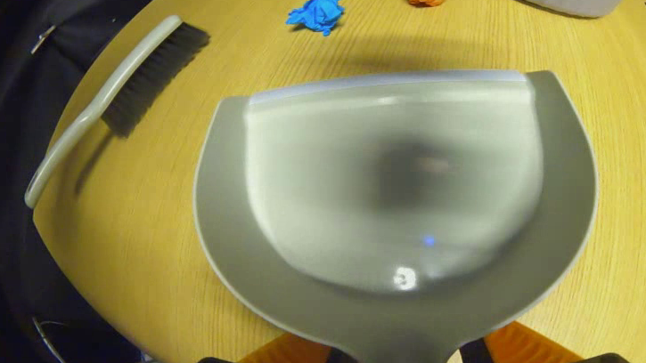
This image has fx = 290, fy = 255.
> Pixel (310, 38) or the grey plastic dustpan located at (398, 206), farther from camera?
Pixel (310, 38)
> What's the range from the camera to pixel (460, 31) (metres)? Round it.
0.18 m
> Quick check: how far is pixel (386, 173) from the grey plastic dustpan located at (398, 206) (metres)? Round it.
0.02 m
